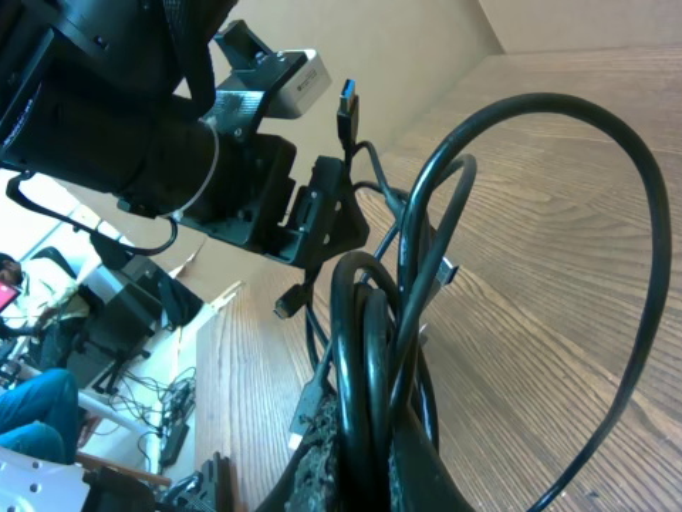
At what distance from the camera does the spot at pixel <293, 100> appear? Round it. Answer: About 29 centimetres.
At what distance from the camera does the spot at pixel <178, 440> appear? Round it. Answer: About 245 centimetres.
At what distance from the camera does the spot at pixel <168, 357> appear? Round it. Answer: About 337 centimetres.
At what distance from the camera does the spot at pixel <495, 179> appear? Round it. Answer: About 59 centimetres.
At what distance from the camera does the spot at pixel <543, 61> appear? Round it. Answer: About 73 centimetres.
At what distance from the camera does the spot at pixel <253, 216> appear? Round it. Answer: About 26 centimetres.
